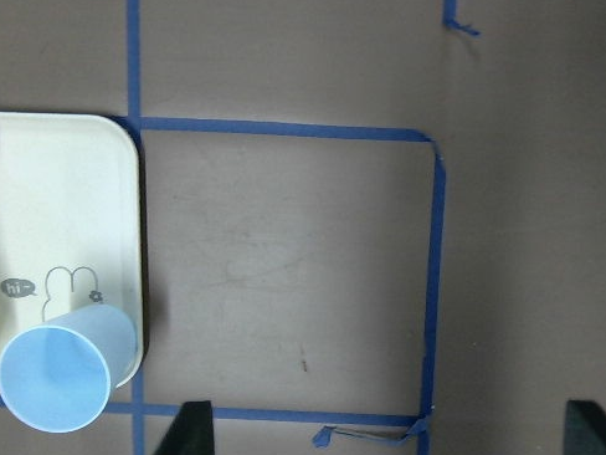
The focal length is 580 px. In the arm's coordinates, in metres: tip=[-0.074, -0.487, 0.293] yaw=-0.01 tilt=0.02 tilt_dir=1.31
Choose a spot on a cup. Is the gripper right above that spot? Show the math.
Cup: at (61, 371)
Spot straight below the gripper: (366, 240)
Gap right in the picture: about -0.238 m
Gap up in the picture: about -0.093 m
Picture right, in the arm's axes = (cos(yaw), sin(yaw)) = (cos(-0.01), sin(-0.01)) = (1.000, -0.010)
Picture up, in the arm's axes = (-sin(yaw), cos(yaw)) = (0.010, 1.000)
Move = gap right * picture right + gap up * picture up = -0.238 * (1.000, -0.010) + (-0.093) * (0.010, 1.000) = (-0.239, -0.091) m
Goal = tip + move = (-0.074, -0.487) + (-0.239, -0.091) = (-0.313, -0.578) m
Length of the move = sqrt((-0.239)^2 + (-0.091)^2) = 0.256 m
Lined up (within 0.02 m)? 0.256 >= 0.02, so no
